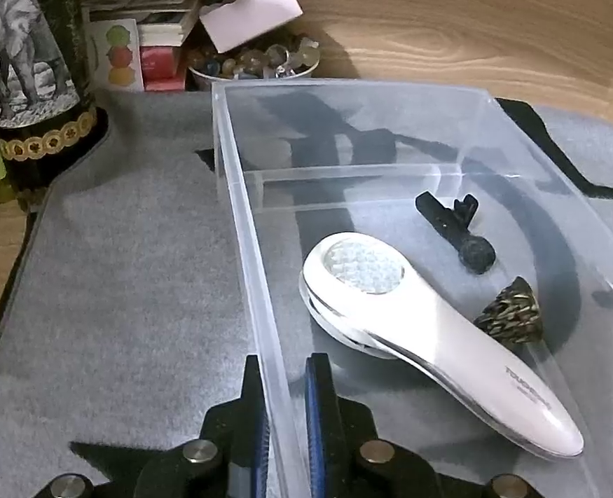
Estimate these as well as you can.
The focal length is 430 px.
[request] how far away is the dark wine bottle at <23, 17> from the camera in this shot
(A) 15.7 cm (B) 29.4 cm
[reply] (A) 15.7 cm
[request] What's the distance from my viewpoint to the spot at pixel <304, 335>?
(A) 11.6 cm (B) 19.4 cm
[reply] (B) 19.4 cm
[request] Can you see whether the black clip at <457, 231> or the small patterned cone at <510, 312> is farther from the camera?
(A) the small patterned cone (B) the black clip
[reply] (B) the black clip
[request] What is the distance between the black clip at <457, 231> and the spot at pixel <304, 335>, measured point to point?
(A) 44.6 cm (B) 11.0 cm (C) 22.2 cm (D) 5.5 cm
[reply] (B) 11.0 cm
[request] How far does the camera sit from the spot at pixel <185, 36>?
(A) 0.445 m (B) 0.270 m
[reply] (B) 0.270 m
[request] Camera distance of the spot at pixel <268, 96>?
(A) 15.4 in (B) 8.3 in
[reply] (B) 8.3 in
